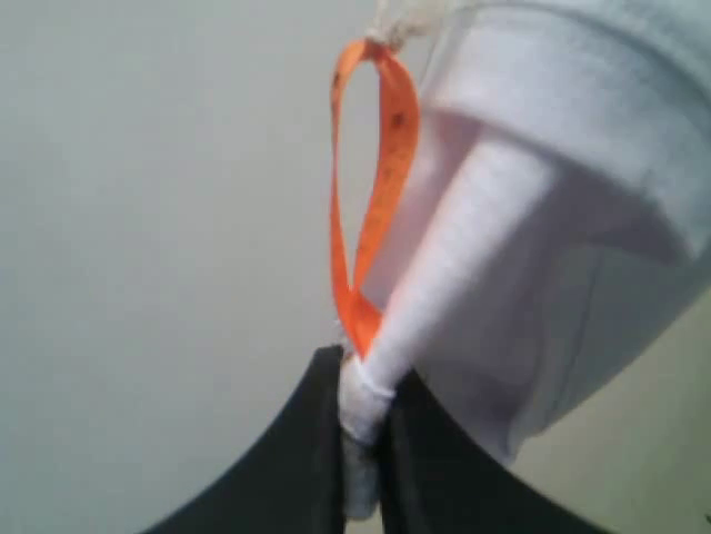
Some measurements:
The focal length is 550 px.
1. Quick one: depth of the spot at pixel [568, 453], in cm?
approximately 43.1 cm
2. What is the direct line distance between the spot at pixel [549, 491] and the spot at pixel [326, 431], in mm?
approximately 431 mm
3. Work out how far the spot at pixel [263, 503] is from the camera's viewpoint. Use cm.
approximately 6.4 cm
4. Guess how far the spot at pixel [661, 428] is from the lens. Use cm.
approximately 37.5 cm
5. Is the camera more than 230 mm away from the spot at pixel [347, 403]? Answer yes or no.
no
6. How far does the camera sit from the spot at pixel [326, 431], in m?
approximately 0.083 m
